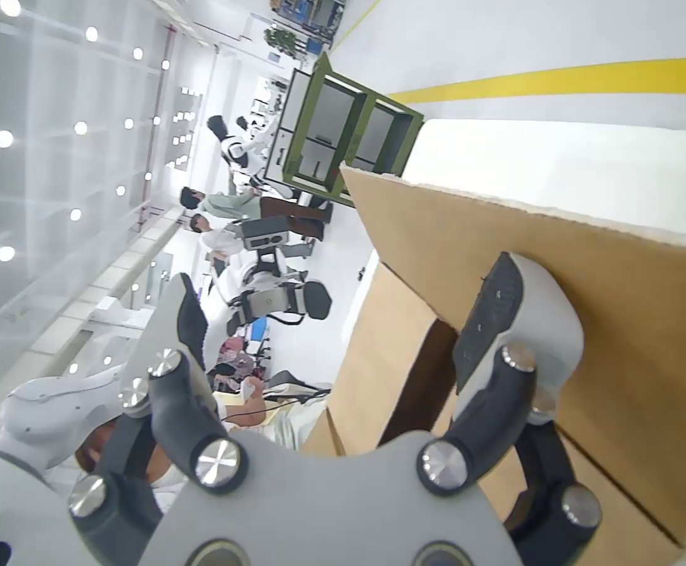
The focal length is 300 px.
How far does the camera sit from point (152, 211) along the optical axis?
6.144 meters

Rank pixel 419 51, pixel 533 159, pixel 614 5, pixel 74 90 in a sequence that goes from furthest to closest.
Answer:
pixel 74 90 > pixel 419 51 > pixel 614 5 > pixel 533 159

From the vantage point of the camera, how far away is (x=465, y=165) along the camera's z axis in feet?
1.577

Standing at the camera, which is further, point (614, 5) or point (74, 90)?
point (74, 90)

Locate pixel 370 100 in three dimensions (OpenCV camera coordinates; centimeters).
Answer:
(14.7, -105.1, 161.6)

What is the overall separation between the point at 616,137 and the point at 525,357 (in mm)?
343

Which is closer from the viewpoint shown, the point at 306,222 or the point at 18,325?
the point at 306,222

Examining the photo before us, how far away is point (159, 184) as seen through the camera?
603.6 cm

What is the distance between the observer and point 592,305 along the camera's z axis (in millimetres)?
82

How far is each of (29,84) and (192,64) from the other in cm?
310.6

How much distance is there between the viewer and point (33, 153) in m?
3.518

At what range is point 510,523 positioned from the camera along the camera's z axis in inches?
2.62

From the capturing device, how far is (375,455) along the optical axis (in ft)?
0.203

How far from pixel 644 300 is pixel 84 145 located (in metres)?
6.265

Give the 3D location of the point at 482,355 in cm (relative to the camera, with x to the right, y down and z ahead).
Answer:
(3.7, 2.0, 8.2)

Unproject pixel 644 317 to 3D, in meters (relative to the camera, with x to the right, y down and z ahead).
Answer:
(0.074, 0.009, 0.068)

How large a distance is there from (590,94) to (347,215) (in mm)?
2126

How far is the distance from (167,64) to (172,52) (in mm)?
261

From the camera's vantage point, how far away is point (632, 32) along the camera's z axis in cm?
72.6

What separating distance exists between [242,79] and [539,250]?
7.210 metres

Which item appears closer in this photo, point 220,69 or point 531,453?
point 531,453

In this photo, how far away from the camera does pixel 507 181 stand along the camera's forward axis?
1.285ft

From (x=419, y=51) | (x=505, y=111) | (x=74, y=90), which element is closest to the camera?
(x=505, y=111)
